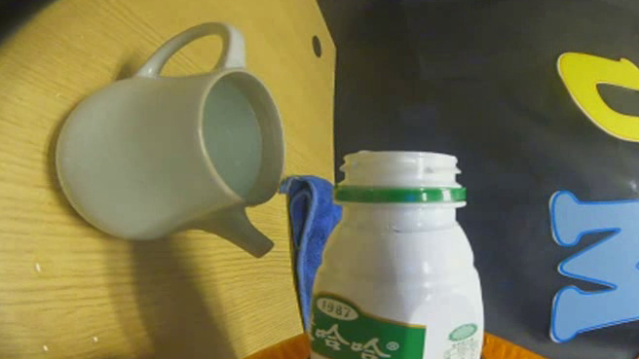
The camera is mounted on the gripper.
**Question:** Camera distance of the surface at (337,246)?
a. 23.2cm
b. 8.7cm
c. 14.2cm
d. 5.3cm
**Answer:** b

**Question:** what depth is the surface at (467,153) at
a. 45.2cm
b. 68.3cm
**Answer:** a

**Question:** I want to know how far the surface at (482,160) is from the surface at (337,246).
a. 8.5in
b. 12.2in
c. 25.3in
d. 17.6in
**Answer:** d

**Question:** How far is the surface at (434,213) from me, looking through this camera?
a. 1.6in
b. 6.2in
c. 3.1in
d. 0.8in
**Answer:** c

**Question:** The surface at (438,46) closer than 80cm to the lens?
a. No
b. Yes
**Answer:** b

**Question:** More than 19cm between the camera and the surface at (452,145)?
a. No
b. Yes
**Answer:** b

